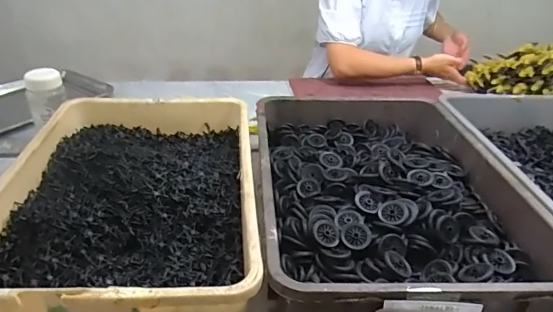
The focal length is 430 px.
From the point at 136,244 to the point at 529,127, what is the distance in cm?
82.6

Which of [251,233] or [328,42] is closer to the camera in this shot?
[251,233]

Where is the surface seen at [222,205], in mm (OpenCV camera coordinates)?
(-80, 74, 623)

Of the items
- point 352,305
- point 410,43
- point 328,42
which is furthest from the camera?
point 410,43

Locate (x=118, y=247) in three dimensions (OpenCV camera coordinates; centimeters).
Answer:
(-21.8, 12.6, 56.8)

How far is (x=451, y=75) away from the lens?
1.157 metres

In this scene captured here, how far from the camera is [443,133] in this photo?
835mm

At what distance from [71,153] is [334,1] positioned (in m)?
0.797

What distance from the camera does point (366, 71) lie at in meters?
1.160

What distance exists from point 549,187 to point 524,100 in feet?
0.803

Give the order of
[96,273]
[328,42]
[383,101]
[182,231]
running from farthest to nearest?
[328,42] > [383,101] > [182,231] > [96,273]

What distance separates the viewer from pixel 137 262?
1.832ft

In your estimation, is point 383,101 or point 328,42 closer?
point 383,101

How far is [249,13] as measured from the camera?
2530 millimetres

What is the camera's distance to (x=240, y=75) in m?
2.600

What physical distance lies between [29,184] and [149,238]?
0.214 metres

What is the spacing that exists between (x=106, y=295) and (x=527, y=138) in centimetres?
86.1

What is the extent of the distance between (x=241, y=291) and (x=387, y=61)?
0.876 metres

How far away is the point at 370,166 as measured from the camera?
2.263 ft

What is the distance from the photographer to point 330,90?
3.732 ft

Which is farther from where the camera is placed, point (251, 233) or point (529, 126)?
point (529, 126)

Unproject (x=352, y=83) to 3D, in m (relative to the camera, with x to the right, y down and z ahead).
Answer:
(0.205, -0.197, 1.198)

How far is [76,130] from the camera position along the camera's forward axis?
2.600ft
